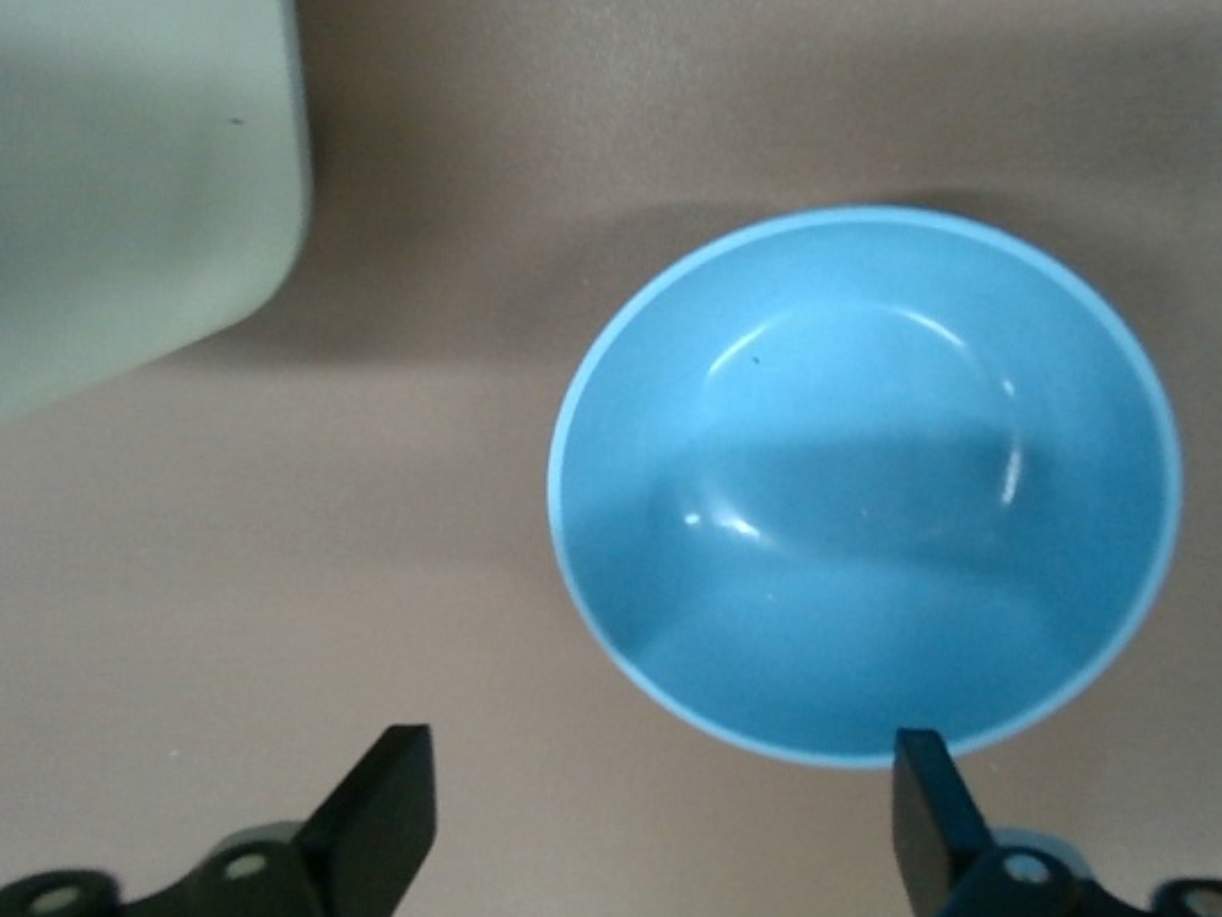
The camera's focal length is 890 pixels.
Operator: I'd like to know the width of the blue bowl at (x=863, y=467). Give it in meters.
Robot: roughly 0.135 m
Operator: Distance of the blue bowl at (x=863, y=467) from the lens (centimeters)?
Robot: roughly 23.4 cm
